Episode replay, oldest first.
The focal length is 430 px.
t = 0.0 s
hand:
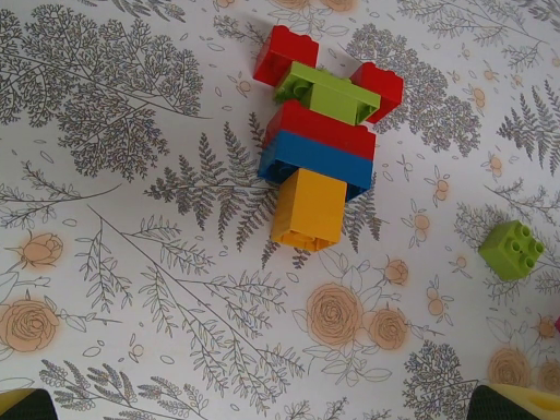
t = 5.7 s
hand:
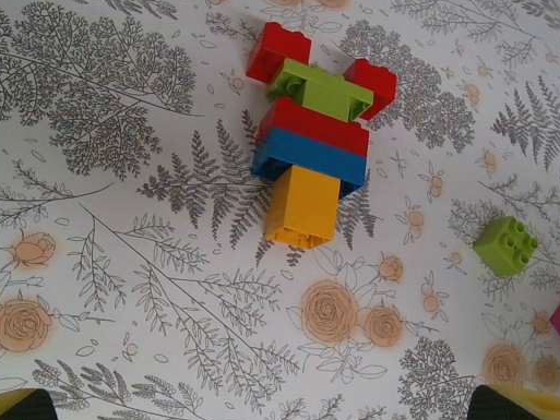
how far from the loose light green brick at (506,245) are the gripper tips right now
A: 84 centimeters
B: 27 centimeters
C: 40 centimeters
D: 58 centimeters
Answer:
B
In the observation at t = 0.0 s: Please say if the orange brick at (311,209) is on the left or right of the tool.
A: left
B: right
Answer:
B
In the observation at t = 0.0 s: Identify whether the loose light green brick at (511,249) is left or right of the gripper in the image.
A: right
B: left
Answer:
A
